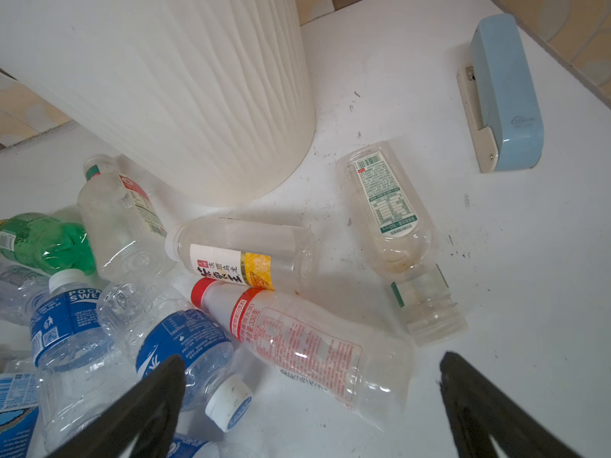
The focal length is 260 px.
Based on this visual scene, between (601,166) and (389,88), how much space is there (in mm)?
231

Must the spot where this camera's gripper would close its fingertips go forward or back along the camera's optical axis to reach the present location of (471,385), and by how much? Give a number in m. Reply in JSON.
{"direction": "back", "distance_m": 0.019}

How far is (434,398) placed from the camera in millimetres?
200

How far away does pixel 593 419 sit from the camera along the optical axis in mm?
173

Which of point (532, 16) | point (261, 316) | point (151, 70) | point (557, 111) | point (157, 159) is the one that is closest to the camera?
point (151, 70)

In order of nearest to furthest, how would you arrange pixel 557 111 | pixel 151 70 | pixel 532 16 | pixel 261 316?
pixel 151 70 → pixel 261 316 → pixel 557 111 → pixel 532 16

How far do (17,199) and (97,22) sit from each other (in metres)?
0.48

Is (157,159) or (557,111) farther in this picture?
(557,111)

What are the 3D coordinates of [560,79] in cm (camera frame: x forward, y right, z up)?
(27.6, 28.8, 15.9)

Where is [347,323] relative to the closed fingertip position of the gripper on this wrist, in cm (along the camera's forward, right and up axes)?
(9.6, 3.0, -1.8)

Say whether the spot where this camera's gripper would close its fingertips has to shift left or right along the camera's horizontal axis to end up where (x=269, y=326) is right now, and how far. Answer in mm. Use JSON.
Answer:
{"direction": "left", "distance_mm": 29}

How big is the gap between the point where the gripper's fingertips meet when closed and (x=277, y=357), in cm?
10.7

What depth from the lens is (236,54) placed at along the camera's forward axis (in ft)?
0.59

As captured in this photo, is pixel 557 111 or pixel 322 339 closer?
pixel 322 339

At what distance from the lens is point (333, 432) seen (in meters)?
0.21

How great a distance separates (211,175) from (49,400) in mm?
218

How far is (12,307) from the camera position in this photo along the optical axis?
286 mm

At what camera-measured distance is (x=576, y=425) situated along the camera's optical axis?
6.85 inches

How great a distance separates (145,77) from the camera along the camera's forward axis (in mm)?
163

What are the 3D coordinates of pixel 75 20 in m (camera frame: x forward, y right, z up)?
(0.132, -0.117, 0.099)

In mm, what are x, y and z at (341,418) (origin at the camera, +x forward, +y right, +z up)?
(211, 30, -144)

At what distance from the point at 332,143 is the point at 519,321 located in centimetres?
24.9

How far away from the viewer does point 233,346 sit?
0.26 m

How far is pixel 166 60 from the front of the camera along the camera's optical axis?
16.0 cm

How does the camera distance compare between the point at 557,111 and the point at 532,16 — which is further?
the point at 532,16

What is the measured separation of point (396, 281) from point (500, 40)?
0.24 meters

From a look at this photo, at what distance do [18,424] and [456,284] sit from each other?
41.9cm
